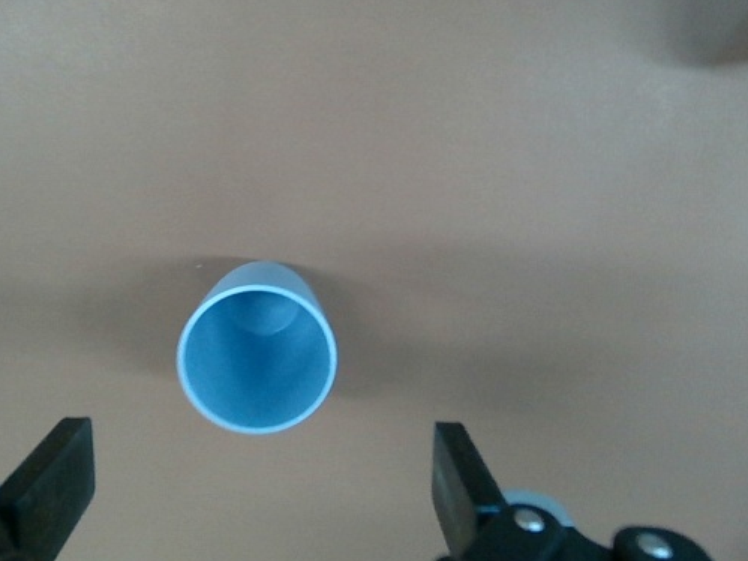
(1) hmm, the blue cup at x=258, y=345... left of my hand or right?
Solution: left
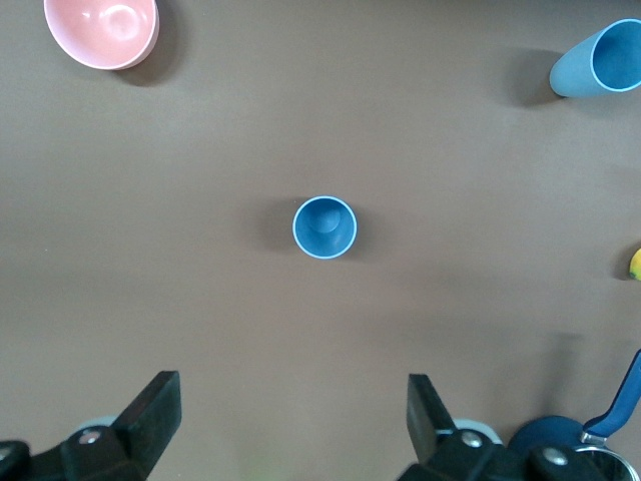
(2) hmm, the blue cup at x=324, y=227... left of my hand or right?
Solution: right
